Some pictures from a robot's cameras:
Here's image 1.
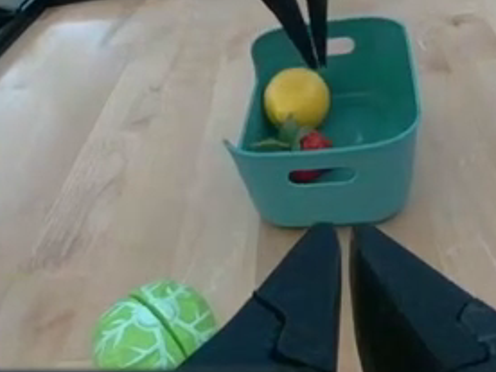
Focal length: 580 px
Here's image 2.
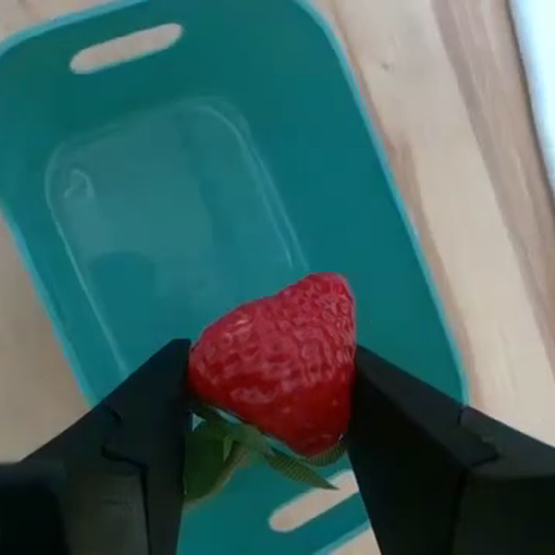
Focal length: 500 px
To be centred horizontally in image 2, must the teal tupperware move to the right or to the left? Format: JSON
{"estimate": "right"}
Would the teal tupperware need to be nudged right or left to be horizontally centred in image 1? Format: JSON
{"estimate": "left"}
